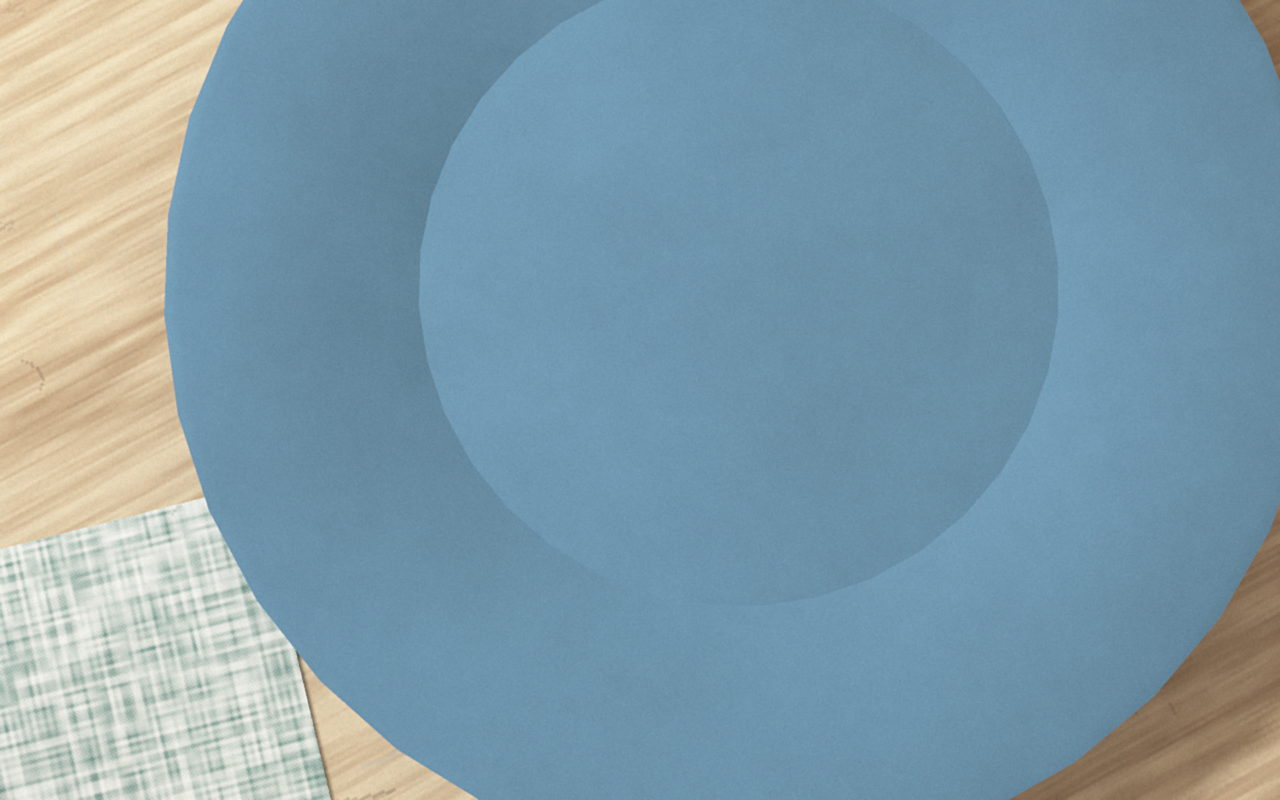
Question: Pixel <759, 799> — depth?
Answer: Roughly 32.0 cm.

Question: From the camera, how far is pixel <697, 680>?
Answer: Roughly 32.7 cm.

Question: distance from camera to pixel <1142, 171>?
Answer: Roughly 33.3 cm.

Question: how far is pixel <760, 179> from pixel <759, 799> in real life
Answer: Roughly 13.0 cm.

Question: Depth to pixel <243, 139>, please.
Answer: Roughly 32.9 cm.

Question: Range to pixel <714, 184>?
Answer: Roughly 34.0 cm.

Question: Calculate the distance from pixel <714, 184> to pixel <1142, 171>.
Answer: Roughly 9.0 cm.

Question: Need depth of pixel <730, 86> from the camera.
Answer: Roughly 34.1 cm.

